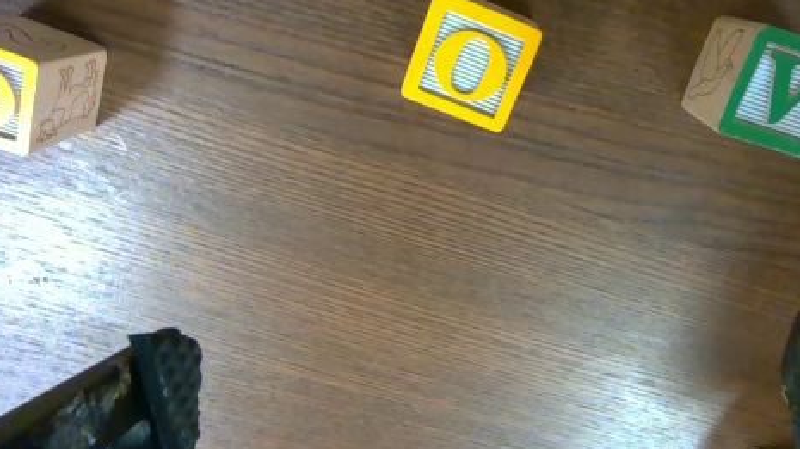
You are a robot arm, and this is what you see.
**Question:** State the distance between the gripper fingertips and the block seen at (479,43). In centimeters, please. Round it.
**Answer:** 8 cm.

